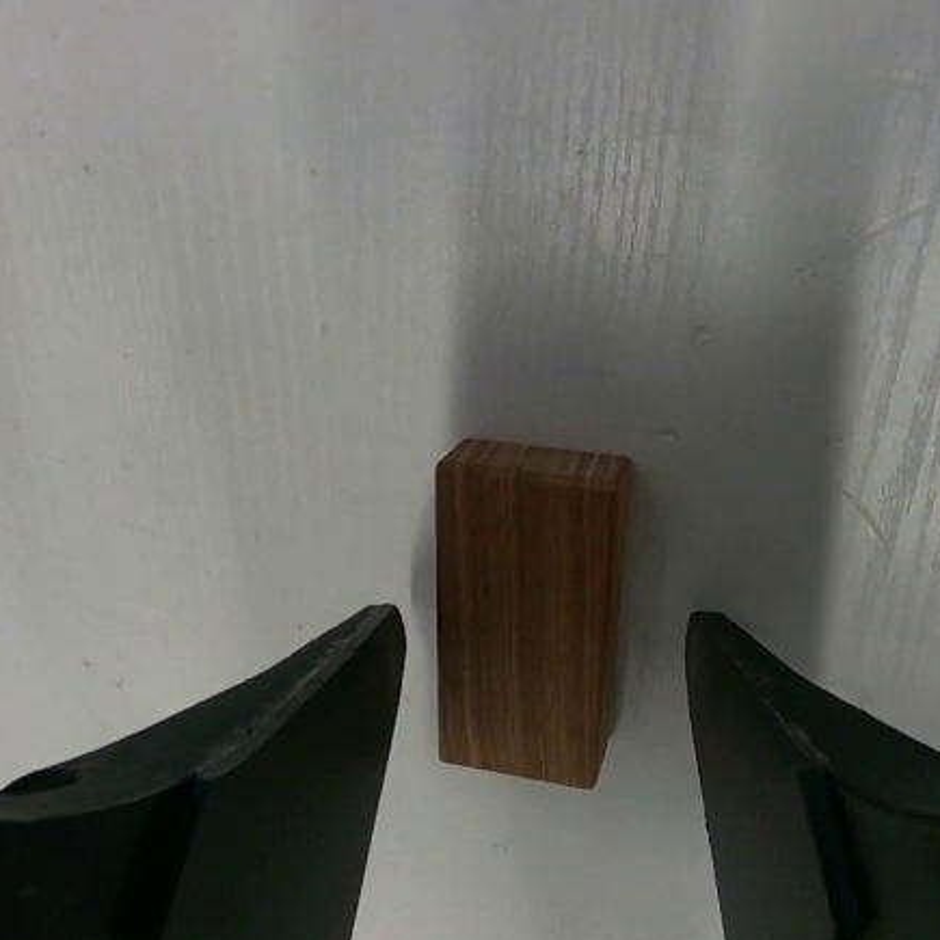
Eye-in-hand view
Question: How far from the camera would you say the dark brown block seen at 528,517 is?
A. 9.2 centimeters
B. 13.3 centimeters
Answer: B.

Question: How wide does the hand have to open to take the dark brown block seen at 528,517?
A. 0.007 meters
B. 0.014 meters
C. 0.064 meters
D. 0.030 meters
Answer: D.

